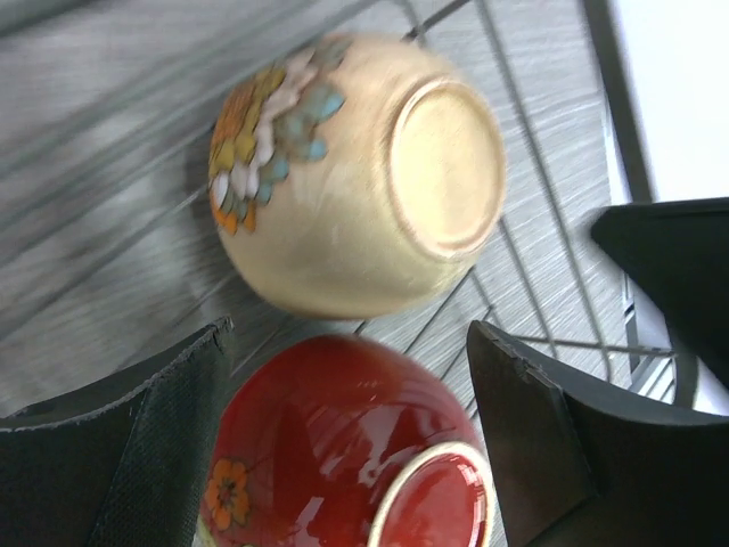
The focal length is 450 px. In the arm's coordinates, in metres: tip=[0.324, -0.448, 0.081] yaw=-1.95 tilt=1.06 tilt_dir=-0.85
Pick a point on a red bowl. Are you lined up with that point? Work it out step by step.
Red bowl: at (345, 449)
Going straight down, the gripper lands at: (264, 318)
Error right in the picture ≈ -0.007 m (as if seen from straight overhead; perspective puts the point's pixel right of the landing spot)
Error up in the picture ≈ -0.036 m
Picture right, in the arm's axes = (cos(yaw), sin(yaw)) = (cos(-1.95), sin(-1.95)) = (-0.370, -0.929)
Picture up, in the arm's axes = (-sin(yaw), cos(yaw)) = (0.929, -0.370)
Move = error right * picture right + error up * picture up = -0.007 * (-0.370, -0.929) + (-0.036) * (0.929, -0.370) = (-0.031, 0.020) m
Target = tip + move = (0.324, -0.448) + (-0.031, 0.020) = (0.293, -0.428) m
Length of the move = sqrt((-0.031)^2 + 0.020^2) = 0.037 m
Lined up (within 0.02 m)? 0.037 >= 0.02, so no
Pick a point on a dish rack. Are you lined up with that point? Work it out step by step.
Dish rack: at (115, 264)
Going straight down, the gripper lands at: (264, 318)
Error right in the picture ≈ -0.060 m
Error up in the picture ≈ 0.023 m
Picture right, in the arm's axes = (cos(yaw), sin(yaw)) = (cos(-1.95), sin(-1.95)) = (-0.370, -0.929)
Picture up, in the arm's axes = (-sin(yaw), cos(yaw)) = (0.929, -0.370)
Move = error right * picture right + error up * picture up = -0.060 * (-0.370, -0.929) + 0.023 * (0.929, -0.370) = (0.044, 0.047) m
Target = tip + move = (0.324, -0.448) + (0.044, 0.047) = (0.368, -0.401) m
Length of the move = sqrt(0.044^2 + 0.047^2) = 0.064 m
Lined up (within 0.02 m)? 0.064 >= 0.02, so no
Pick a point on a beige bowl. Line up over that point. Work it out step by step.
Beige bowl: at (358, 164)
Going straight down, the gripper lands at: (264, 318)
Error right in the picture ≈ -0.014 m (as if seen from straight overhead; perspective puts the point's pixel right of the landing spot)
Error up in the picture ≈ 0.049 m
Picture right, in the arm's axes = (cos(yaw), sin(yaw)) = (cos(-1.95), sin(-1.95)) = (-0.370, -0.929)
Picture up, in the arm's axes = (-sin(yaw), cos(yaw)) = (0.929, -0.370)
Move = error right * picture right + error up * picture up = -0.014 * (-0.370, -0.929) + 0.049 * (0.929, -0.370) = (0.051, -0.005) m
Target = tip + move = (0.324, -0.448) + (0.051, -0.005) = (0.375, -0.453) m
Length of the move = sqrt(0.051^2 + (-0.005)^2) = 0.051 m
Lined up already (within 0.02 m)? 0.051 >= 0.02, so no
